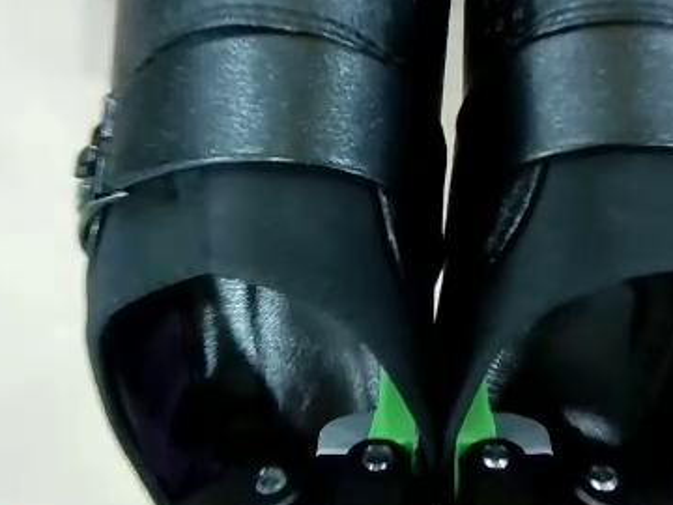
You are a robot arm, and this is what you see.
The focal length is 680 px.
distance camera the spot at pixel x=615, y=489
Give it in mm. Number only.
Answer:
95
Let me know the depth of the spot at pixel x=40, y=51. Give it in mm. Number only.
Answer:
388
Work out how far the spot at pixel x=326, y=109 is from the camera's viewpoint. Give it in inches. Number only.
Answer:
4.0
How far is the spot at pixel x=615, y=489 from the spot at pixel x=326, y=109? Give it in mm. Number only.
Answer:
74
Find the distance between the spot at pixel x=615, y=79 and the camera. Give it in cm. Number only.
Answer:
9.5
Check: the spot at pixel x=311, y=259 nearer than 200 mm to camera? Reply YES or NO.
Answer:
YES
